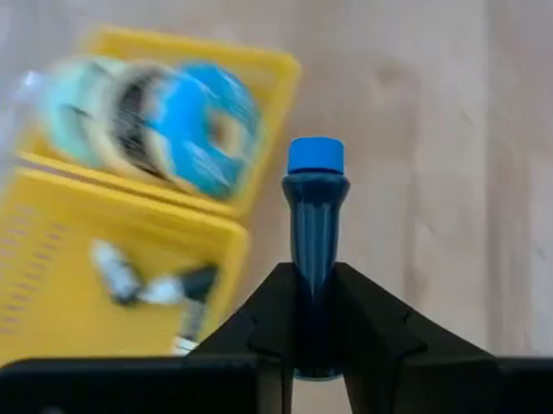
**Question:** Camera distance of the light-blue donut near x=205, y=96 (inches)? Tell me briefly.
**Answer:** The light-blue donut near x=205, y=96 sits 8.2 inches from the camera.

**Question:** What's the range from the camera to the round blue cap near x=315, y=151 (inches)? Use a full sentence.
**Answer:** The z-distance from the camera to the round blue cap near x=315, y=151 is 4.0 inches.

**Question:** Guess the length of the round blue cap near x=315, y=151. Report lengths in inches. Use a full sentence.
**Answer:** In real life, the round blue cap near x=315, y=151 is about 0.6 inches long.

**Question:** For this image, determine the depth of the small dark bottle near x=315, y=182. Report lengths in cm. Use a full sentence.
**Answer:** In camera coordinates, the small dark bottle near x=315, y=182 has a depth of 10.0 centimeters.

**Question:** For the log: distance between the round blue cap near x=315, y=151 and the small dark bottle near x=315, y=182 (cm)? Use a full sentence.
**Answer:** Measured point to point, the round blue cap near x=315, y=151 and the small dark bottle near x=315, y=182 are 0.9 centimeters apart.

